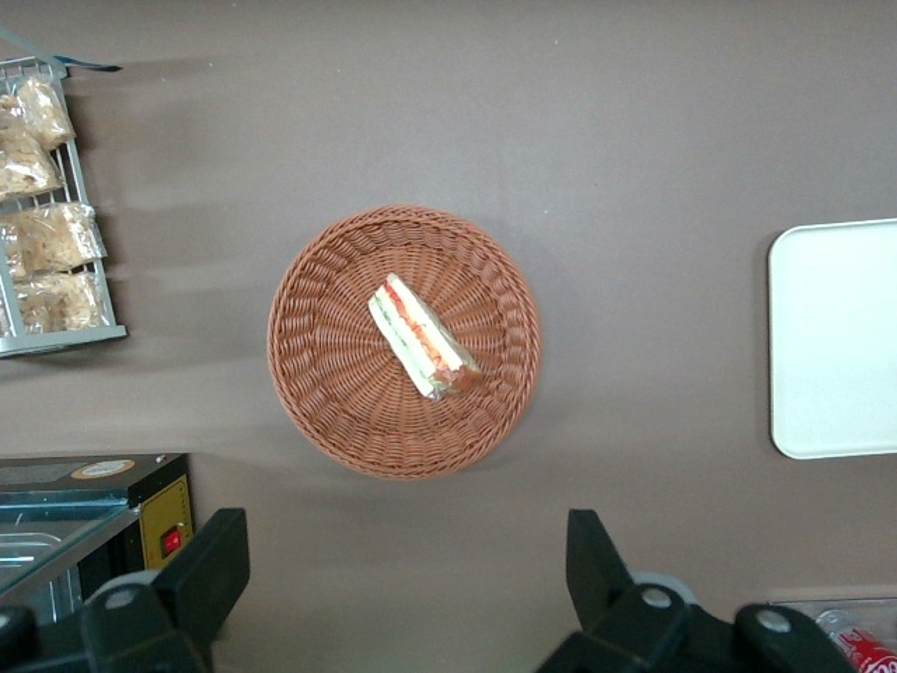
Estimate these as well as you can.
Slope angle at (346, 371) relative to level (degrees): 2°
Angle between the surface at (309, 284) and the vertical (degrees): 37°
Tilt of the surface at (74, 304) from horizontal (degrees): 14°
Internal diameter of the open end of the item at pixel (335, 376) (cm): 27.5 cm
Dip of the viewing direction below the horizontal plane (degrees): 84°
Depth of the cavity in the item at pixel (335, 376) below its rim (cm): 4.5 cm
